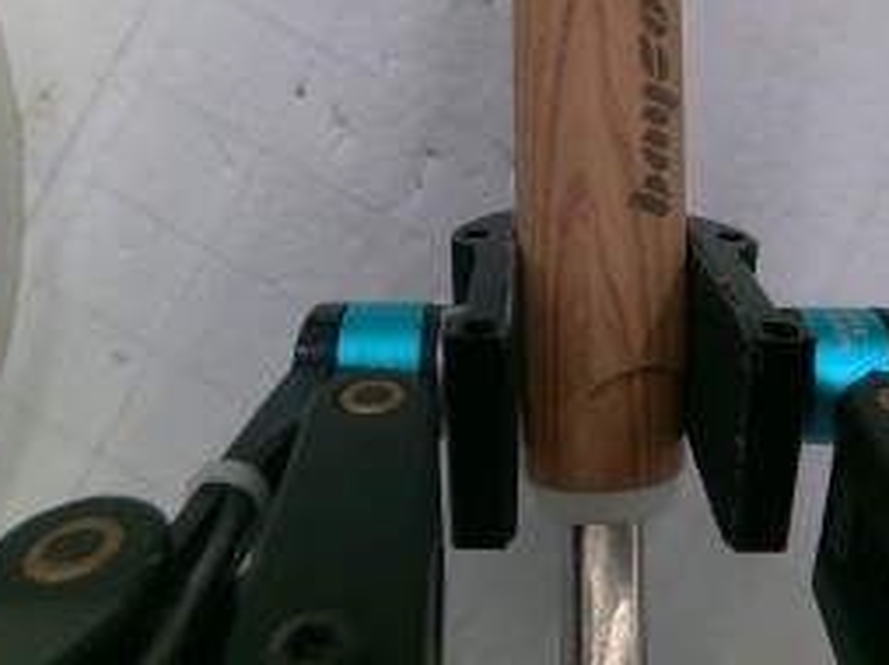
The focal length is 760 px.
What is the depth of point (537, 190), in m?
0.086
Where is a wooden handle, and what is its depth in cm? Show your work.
Location: (600, 113)
Opposite edges: (519, 159), (680, 159)
Size in pixels = 680 - 519 = 161 px
Actual size ≈ 1.8 cm
Depth = focal length · actual size / size in pixels = 760 · 1.8 / 161 = 8.5 cm
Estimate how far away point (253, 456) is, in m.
0.066
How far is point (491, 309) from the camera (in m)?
0.078
